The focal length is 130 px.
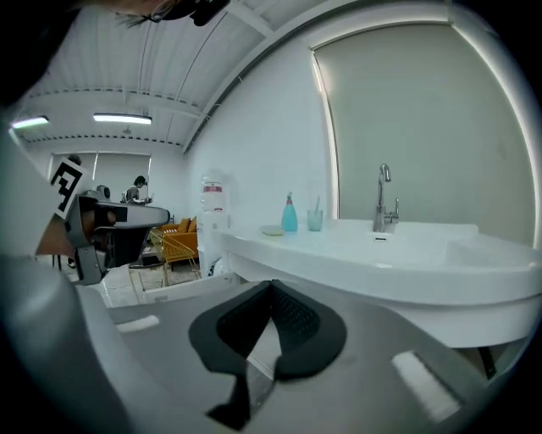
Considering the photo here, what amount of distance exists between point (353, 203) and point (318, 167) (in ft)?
0.979

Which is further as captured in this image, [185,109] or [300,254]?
[185,109]

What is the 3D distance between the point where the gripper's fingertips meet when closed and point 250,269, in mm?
268

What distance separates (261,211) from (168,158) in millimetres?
3848

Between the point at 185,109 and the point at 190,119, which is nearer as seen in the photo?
the point at 185,109

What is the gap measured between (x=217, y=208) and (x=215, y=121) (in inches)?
63.06

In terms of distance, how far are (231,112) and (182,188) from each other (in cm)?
281.4

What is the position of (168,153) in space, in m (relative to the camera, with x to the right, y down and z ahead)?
(-2.982, -1.818, 2.932)

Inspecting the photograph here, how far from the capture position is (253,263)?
0.336 metres

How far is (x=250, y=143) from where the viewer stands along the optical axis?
111.4 centimetres

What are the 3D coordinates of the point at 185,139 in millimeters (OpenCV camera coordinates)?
(-2351, -2114, 2834)

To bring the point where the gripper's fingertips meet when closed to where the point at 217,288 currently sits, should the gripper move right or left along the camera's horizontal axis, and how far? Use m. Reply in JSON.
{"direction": "left", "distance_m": 0.174}

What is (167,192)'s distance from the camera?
298.1 cm

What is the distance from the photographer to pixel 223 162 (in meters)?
1.476

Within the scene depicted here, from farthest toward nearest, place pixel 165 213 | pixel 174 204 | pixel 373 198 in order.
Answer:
pixel 174 204, pixel 373 198, pixel 165 213

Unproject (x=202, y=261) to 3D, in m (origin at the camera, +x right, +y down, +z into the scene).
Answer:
(-0.758, 0.500, 1.278)

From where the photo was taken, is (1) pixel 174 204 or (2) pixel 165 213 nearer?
(2) pixel 165 213

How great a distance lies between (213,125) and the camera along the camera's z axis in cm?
180.5

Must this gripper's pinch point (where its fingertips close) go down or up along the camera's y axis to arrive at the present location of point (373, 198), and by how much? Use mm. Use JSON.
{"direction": "up", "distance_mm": 152}

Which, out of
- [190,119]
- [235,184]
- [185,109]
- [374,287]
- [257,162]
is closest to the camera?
[374,287]

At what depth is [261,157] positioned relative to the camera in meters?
1.011

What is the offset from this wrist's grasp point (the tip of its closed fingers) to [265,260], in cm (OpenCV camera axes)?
(-0.5, 4.0, 15.3)

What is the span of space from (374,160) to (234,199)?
1228 millimetres

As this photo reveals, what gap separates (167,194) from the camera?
2985 mm

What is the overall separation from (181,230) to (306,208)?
9.227ft

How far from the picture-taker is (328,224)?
64.0cm

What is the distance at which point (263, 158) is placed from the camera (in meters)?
0.990
